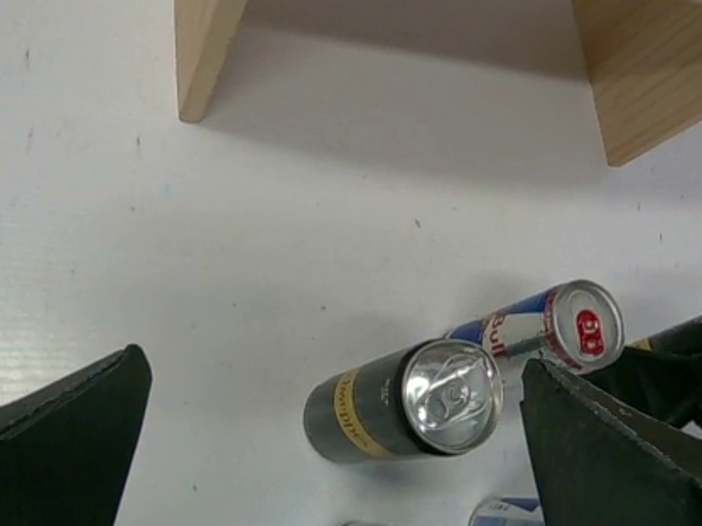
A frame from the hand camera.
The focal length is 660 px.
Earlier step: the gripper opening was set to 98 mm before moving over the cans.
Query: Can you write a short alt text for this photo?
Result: Drink cans lie on a pale surface between two dark gripper fingers, with wooden pieces at the top.
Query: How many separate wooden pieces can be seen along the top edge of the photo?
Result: There are two wooden pieces along the top edge.
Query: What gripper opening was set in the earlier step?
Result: The gripper opening was set to 98 mm.
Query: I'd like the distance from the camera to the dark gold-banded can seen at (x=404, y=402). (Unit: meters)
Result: Approximately 0.299 m
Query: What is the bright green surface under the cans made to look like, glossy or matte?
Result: The surface is white, not green.
